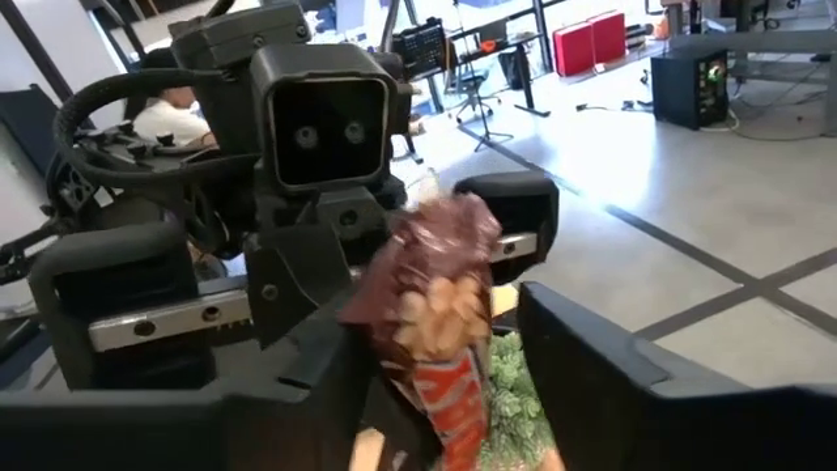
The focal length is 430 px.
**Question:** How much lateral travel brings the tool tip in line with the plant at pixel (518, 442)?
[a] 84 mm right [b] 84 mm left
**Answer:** a

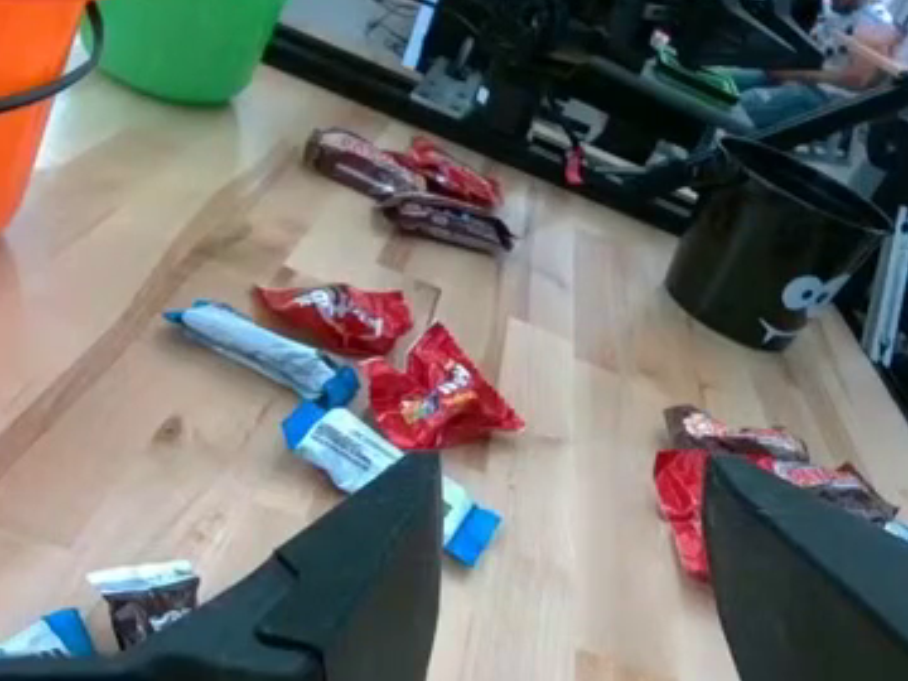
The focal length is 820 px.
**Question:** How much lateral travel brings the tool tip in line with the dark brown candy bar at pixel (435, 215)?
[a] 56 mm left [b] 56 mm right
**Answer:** a

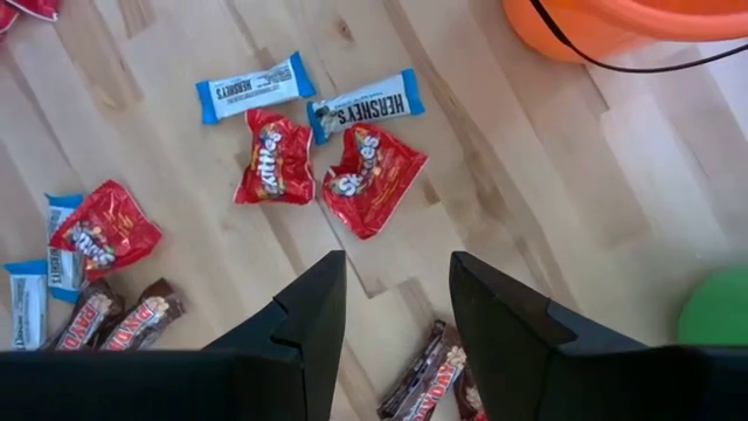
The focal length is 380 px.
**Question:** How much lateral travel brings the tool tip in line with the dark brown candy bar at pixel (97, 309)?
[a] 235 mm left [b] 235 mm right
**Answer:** a

